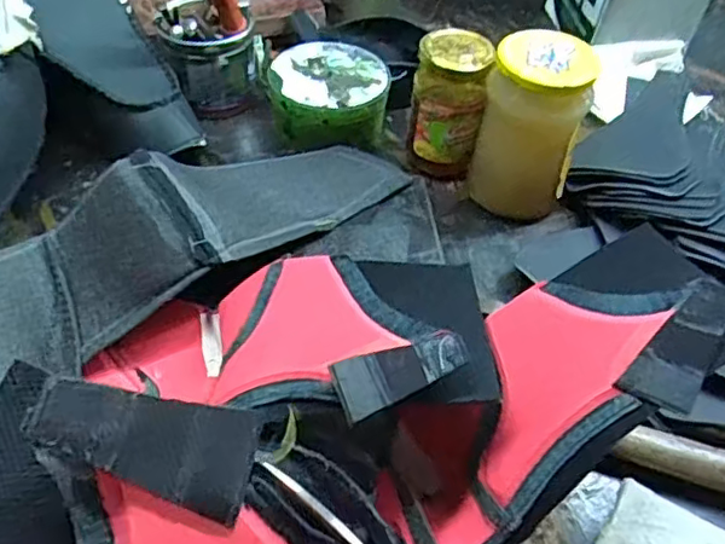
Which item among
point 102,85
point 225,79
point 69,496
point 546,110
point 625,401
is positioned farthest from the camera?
point 225,79

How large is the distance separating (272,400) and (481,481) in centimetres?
11.7

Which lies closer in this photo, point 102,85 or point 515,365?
point 515,365

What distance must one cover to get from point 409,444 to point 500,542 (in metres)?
0.079

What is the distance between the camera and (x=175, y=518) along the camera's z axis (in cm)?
20.9

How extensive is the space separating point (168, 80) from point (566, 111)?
322 millimetres

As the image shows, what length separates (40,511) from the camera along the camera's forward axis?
0.643ft

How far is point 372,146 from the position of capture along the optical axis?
2.040 feet

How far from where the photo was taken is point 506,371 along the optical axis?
367 millimetres

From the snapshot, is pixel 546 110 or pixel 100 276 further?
pixel 546 110

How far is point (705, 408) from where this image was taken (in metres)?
0.447

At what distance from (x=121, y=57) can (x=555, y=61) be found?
348 millimetres

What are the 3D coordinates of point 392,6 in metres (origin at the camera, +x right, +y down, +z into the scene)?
(0.034, -0.306, 0.807)

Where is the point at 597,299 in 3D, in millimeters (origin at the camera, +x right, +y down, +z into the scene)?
(120, 14, 356)

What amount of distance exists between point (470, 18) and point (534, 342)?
535mm

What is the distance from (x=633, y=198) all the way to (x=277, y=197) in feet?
0.906

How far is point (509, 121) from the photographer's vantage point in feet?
1.699

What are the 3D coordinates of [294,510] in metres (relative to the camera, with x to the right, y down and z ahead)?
(-0.022, 0.076, 0.222)

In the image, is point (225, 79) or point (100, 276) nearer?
point (100, 276)

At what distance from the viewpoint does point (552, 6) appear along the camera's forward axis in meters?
0.795

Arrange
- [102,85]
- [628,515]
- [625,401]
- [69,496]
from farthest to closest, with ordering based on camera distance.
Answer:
[102,85]
[628,515]
[625,401]
[69,496]

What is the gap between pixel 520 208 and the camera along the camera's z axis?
1.867 ft

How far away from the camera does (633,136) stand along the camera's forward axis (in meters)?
0.631
